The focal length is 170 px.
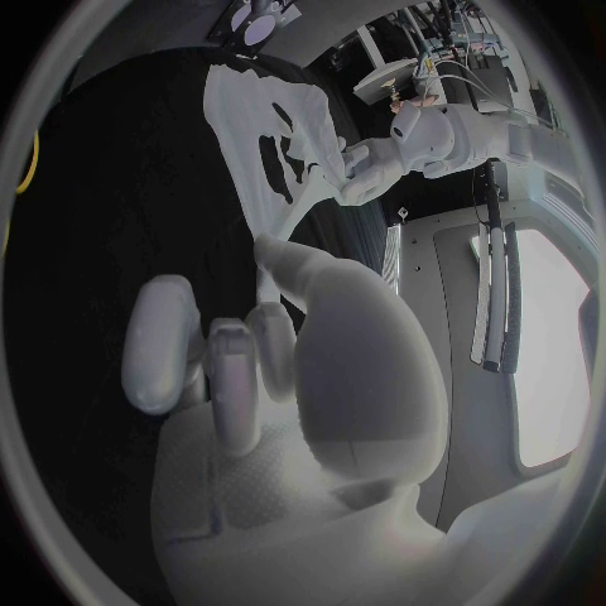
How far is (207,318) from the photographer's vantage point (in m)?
0.432
